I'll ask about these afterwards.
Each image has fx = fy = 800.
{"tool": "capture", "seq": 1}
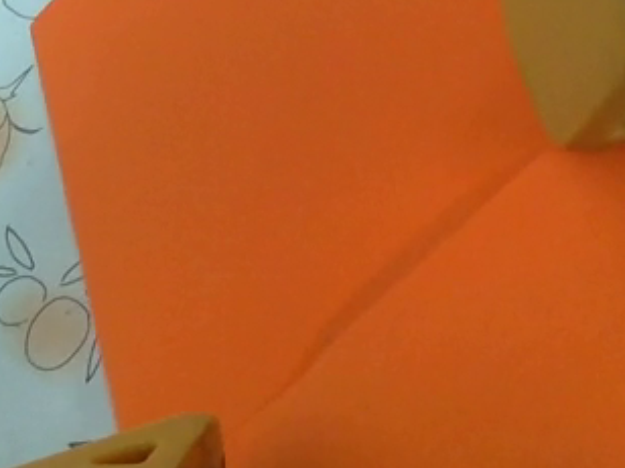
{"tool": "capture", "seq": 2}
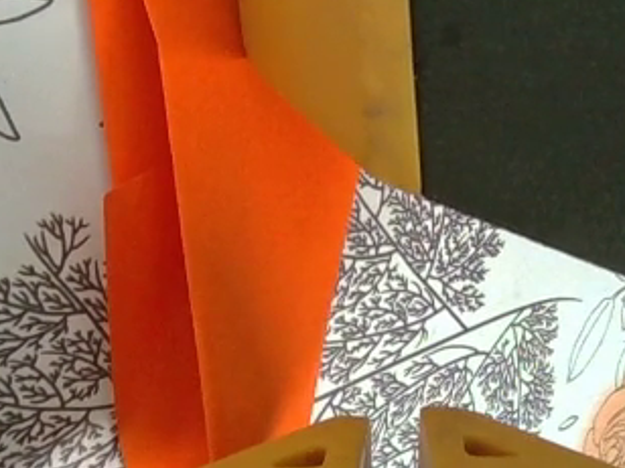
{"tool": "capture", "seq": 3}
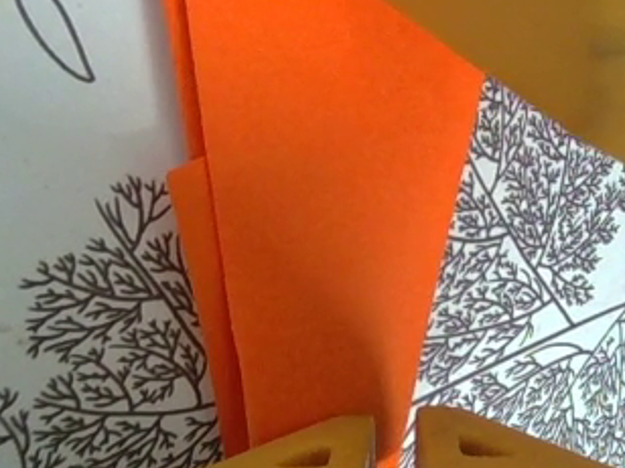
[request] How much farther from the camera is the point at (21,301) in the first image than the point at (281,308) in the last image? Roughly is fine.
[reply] 6 centimetres.
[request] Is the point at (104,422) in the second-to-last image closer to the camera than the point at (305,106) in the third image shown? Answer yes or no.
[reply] No.
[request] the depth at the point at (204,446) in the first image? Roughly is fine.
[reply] Around 9 centimetres.
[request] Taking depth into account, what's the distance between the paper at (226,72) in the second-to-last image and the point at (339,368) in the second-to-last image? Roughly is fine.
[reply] Around 5 centimetres.
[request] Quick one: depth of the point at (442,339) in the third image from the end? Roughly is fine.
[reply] Around 8 centimetres.
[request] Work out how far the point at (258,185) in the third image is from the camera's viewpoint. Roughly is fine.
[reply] Around 9 centimetres.
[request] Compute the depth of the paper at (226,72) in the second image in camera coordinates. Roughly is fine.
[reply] Around 11 centimetres.
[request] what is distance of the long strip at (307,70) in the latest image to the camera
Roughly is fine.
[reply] Around 8 centimetres.
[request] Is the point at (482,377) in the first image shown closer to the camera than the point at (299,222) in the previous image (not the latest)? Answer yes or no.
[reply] Yes.
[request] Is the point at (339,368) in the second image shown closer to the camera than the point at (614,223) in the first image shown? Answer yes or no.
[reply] No.
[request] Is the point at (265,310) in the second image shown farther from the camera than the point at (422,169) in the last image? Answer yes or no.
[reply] Yes.
